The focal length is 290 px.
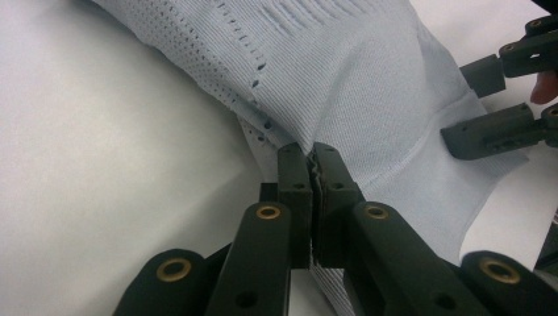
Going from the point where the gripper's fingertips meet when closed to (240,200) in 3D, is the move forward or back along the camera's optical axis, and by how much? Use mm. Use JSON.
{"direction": "forward", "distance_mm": 25}

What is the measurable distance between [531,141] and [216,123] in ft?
0.53

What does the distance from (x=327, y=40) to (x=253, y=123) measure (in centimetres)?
5.1

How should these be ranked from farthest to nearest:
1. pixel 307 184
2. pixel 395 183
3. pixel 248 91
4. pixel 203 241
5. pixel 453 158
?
pixel 453 158 > pixel 395 183 > pixel 203 241 > pixel 248 91 > pixel 307 184

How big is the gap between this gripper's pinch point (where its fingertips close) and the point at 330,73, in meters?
0.04

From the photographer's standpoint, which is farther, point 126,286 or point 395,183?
point 395,183

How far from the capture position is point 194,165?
142 mm

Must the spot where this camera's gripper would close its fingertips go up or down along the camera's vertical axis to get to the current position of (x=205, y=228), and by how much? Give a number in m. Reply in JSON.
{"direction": "down", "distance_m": 0.024}

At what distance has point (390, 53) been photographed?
15.7cm

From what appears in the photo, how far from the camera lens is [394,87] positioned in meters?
0.15

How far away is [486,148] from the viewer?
0.509 feet

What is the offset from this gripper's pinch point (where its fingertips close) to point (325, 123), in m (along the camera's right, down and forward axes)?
(0.010, -0.022, 0.008)

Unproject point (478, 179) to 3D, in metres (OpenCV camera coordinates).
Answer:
(0.125, 0.013, 0.178)

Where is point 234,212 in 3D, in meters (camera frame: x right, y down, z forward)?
(-0.021, 0.026, 0.135)

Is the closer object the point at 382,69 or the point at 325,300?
the point at 325,300

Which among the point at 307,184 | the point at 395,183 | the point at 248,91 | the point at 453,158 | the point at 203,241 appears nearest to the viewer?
the point at 307,184

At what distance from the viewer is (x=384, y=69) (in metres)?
0.15

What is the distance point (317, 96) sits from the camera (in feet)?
0.36

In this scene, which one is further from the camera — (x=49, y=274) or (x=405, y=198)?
(x=405, y=198)

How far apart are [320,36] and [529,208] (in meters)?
0.17

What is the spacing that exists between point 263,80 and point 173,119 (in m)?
0.07

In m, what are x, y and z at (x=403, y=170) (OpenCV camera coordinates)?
(0.068, 0.007, 0.157)

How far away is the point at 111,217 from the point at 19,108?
0.07 metres

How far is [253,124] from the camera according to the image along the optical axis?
11.4cm

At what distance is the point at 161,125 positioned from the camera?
0.485ft

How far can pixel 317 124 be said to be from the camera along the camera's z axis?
0.11 m

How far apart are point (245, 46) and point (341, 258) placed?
0.08m
